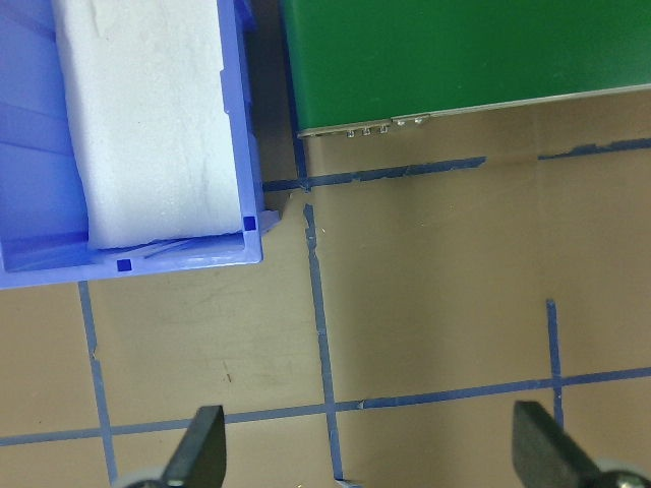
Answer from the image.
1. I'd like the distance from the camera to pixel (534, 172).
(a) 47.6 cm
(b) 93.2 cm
a
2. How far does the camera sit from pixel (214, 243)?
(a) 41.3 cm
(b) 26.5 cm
a
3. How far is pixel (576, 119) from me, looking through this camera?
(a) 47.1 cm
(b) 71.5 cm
a
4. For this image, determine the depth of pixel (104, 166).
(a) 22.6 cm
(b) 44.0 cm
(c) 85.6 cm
b
